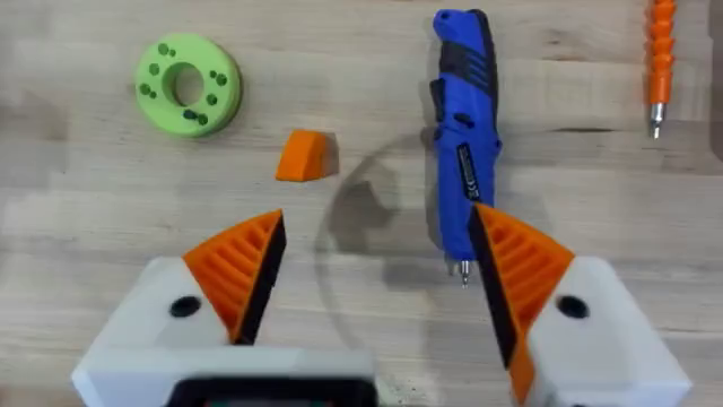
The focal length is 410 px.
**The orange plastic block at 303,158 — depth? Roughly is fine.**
It's roughly 0.30 m from the lens.

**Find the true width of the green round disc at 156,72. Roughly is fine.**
About 0.09 m.

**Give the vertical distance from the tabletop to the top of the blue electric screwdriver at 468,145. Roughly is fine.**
Its top is 0.05 m up.

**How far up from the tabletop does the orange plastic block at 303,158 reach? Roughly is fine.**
It's 0.09 m tall.

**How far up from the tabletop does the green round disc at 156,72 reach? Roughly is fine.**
It's 0.02 m tall.

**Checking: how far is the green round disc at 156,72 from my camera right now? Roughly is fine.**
Its depth is about 0.37 m.

